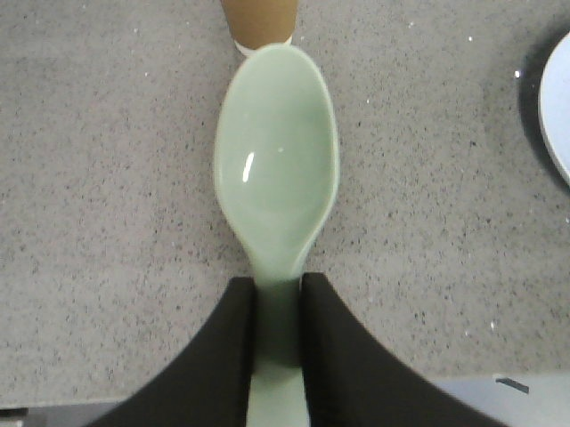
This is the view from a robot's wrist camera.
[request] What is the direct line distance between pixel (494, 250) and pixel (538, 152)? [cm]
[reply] 10.0 cm
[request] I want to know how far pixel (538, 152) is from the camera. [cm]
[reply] 38.5 cm
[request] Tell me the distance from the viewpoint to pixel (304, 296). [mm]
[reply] 104 mm
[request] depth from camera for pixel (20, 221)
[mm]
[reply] 378 mm
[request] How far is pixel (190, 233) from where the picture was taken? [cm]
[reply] 36.9 cm
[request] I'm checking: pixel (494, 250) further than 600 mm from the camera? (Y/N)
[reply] N
